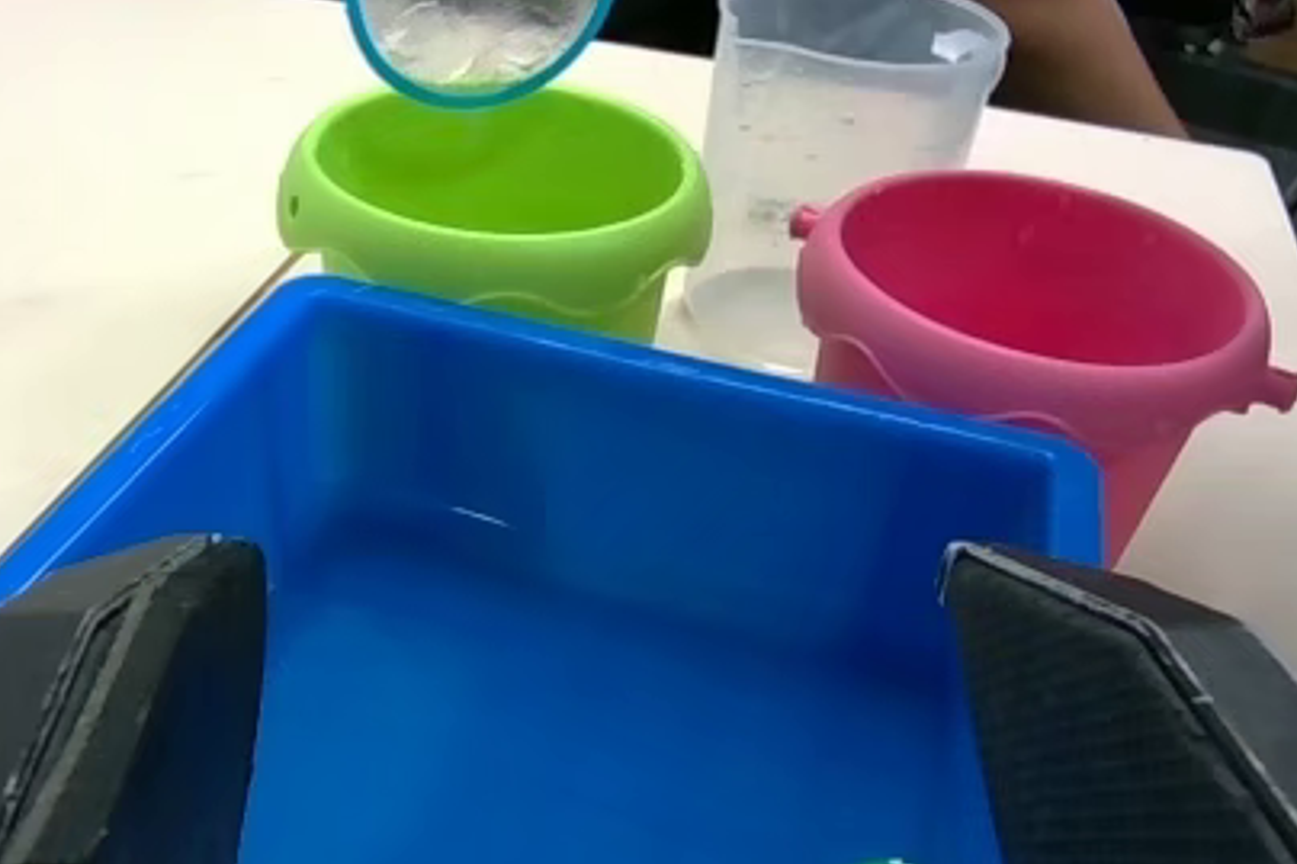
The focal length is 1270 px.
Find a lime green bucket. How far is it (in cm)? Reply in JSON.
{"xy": [557, 203], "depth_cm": 36.2}
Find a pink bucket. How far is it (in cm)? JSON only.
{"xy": [1019, 293], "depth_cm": 34.5}
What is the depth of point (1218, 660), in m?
0.069
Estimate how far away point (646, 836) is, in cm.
26.1
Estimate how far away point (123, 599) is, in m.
0.073
